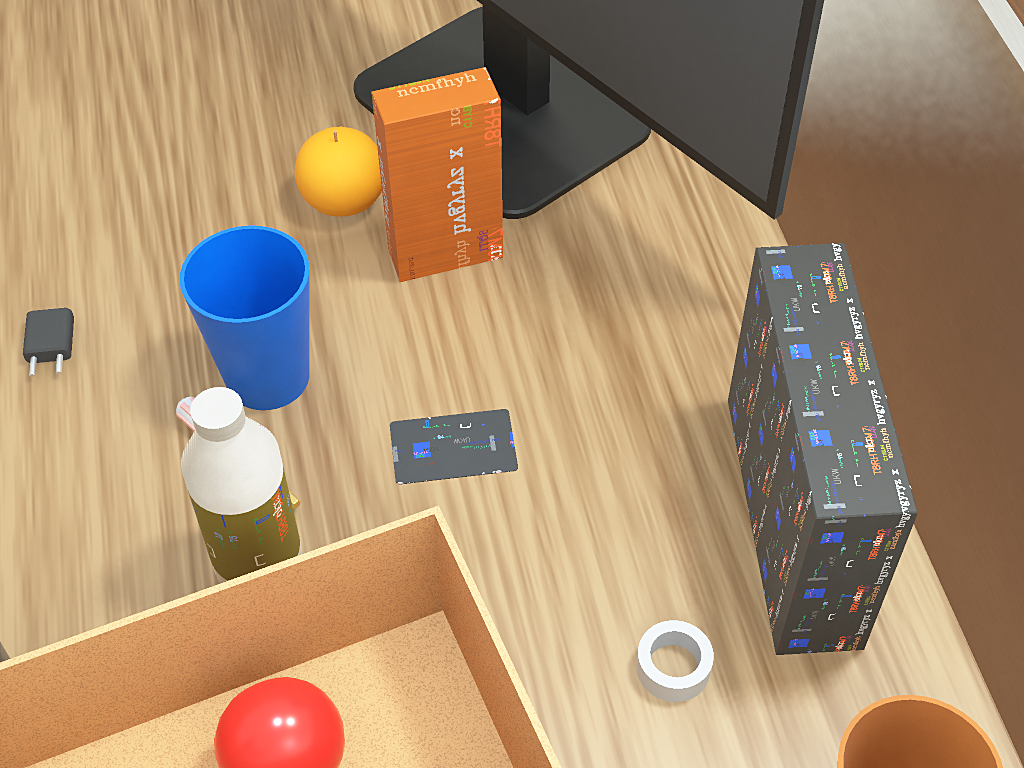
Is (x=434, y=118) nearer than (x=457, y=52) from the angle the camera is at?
Yes

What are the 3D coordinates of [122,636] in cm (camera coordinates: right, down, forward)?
(-22.0, 14.2, 83.8)

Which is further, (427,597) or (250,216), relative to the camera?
(250,216)

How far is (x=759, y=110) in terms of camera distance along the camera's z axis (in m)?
0.985

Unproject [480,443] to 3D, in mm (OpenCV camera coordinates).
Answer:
(-22, 42, 1050)

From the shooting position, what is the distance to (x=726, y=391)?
3.535 ft

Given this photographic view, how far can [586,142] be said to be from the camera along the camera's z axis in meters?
1.221

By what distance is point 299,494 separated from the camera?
3.365 feet

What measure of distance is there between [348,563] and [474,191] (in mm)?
334

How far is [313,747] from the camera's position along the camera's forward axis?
0.843 meters

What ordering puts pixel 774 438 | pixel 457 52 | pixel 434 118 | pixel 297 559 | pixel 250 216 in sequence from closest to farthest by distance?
pixel 297 559
pixel 774 438
pixel 434 118
pixel 250 216
pixel 457 52

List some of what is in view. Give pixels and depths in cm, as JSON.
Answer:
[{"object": "bottle", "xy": [237, 487], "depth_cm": 88.1}, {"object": "box", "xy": [441, 172], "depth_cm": 106.5}]

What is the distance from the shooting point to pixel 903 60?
1.227 meters

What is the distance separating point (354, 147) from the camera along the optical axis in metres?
1.142

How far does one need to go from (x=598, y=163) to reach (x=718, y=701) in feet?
1.548

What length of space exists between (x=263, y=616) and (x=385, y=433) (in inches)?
8.26

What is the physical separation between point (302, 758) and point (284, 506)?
0.535 feet

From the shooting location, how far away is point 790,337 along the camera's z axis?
0.896 m
